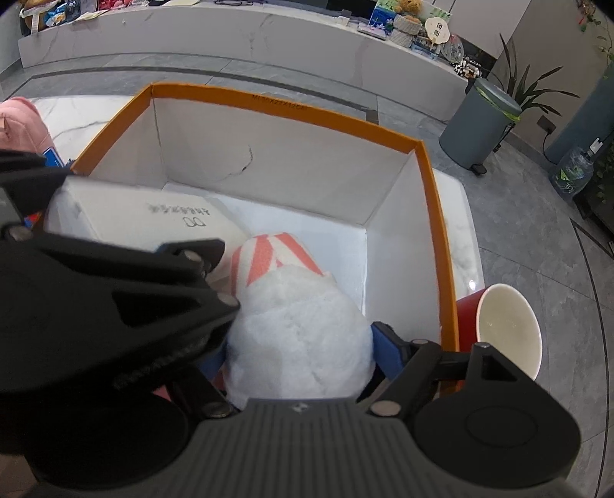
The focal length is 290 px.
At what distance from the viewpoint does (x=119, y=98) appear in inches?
13.02

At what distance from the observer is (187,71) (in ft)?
3.665

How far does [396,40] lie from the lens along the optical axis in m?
1.098

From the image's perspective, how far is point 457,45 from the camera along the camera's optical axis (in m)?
1.085

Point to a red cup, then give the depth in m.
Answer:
[507,330], 0.180 m

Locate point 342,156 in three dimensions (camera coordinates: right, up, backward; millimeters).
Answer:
(31, 80, -216)

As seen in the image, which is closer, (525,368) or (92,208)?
(92,208)

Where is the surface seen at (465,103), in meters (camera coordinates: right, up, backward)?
(0.722, 0.688, -0.990)

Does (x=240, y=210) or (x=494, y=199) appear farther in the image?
(x=494, y=199)

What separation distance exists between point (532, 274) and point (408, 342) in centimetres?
124.1

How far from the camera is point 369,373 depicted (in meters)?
0.117

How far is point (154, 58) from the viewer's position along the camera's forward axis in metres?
1.162

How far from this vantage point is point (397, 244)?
0.205 m

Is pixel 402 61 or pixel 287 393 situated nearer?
pixel 287 393

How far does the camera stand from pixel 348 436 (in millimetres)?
47

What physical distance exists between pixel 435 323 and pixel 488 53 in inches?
72.55

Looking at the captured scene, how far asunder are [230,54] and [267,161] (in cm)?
146.1

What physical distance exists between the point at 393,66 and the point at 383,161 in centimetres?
135.3
